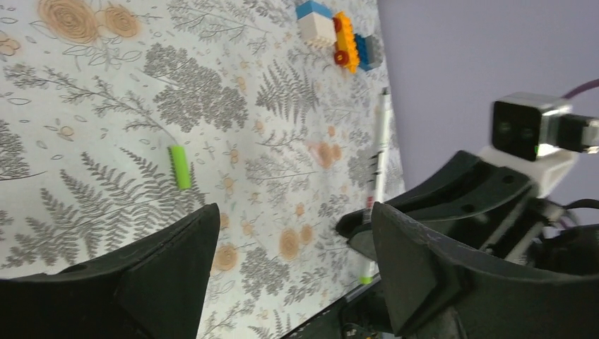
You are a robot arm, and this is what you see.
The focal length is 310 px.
The left/right displacement of the white pen relative to the tool tip is 1.8 inches right.
Ignoring sideways offset, the white pen is ahead of the fingertips along the approach axis by 1.4 inches.
